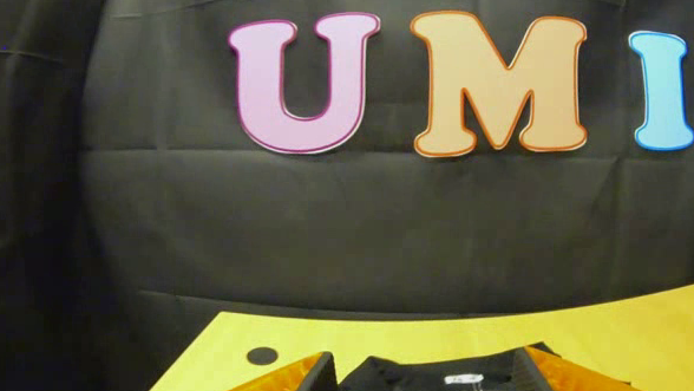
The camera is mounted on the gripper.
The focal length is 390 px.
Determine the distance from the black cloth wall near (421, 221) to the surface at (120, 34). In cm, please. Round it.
About 88 cm.

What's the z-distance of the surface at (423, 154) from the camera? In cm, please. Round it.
About 64 cm.

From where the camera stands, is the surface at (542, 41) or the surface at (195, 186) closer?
The surface at (542, 41).

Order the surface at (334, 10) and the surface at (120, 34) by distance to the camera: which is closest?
The surface at (334, 10).

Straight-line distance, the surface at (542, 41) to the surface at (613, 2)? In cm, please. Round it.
About 23 cm.

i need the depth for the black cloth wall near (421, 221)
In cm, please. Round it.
About 67 cm.

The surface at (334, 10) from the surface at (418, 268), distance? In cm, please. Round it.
About 58 cm.

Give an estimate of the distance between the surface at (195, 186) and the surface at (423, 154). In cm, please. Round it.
About 46 cm.

